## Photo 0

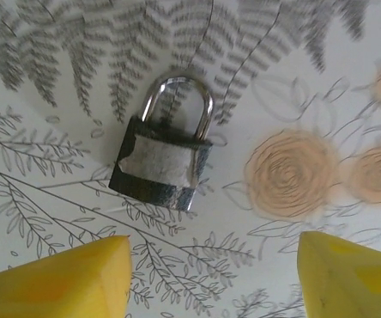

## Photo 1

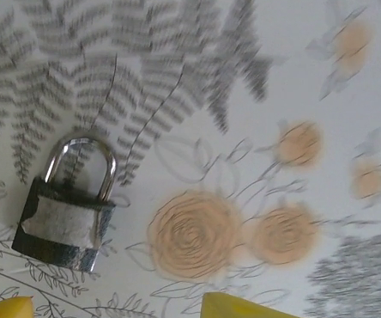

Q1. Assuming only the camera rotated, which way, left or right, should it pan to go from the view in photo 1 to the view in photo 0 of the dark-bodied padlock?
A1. left

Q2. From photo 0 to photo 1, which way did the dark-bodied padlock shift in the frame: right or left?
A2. left

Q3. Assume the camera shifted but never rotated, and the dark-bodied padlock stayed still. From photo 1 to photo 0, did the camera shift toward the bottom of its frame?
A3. yes

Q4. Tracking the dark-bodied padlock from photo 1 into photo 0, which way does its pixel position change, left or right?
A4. right

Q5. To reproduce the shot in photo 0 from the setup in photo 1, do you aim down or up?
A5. down

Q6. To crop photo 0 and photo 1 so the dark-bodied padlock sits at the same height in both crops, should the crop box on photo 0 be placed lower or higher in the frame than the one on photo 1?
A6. higher

